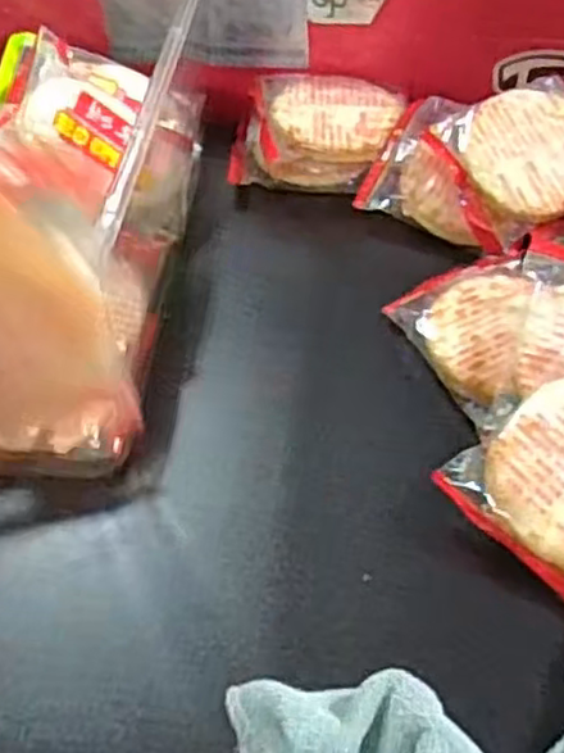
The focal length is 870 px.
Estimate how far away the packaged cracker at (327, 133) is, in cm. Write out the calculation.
Edge pixels: (237, 134), (391, 134)
Physical size ≈ 9.3 cm
Apparent size = 391 − 237 = 154 px
Depth = focal length × physical size ÷ apparent size = 870 × 9.3 ÷ 154 = 52.5 cm
